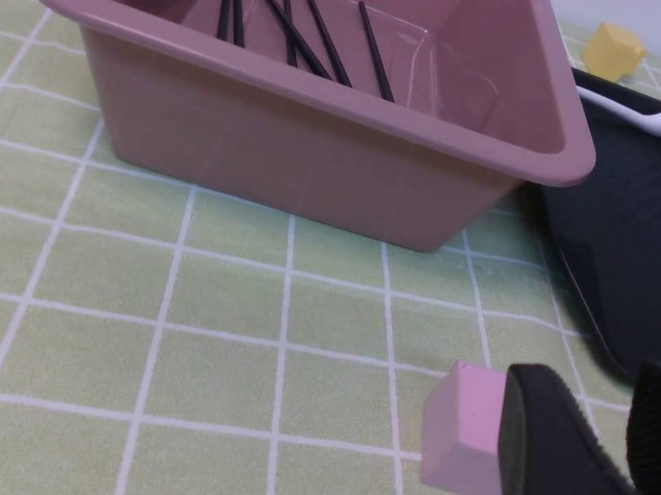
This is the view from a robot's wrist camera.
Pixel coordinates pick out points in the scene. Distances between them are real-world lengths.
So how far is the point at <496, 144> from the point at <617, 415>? I get 0.154m.
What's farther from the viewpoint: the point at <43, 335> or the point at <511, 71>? The point at <511, 71> is further away.
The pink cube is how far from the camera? Somewhere near 0.208m.
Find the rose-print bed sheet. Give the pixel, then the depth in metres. I don't see the rose-print bed sheet anywhere in the frame.
